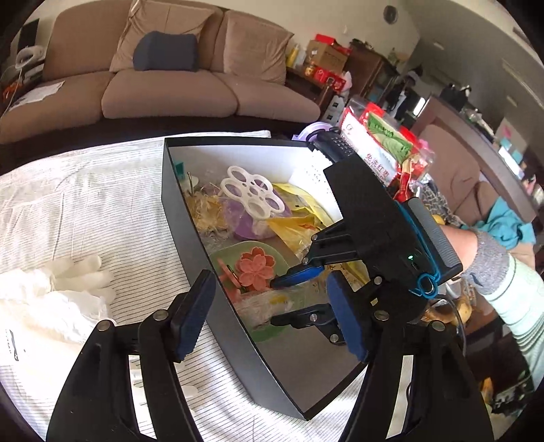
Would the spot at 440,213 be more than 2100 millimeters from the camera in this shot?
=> no
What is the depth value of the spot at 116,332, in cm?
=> Close to 6.1 centimeters.
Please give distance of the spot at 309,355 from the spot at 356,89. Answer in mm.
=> Approximately 2457 millimeters.
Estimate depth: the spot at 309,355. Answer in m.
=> It's roughly 0.235 meters from the lens.
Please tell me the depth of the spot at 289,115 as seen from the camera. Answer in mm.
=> I'd say 1123 millimeters.
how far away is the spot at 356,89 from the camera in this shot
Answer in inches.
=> 73.2 inches or so.
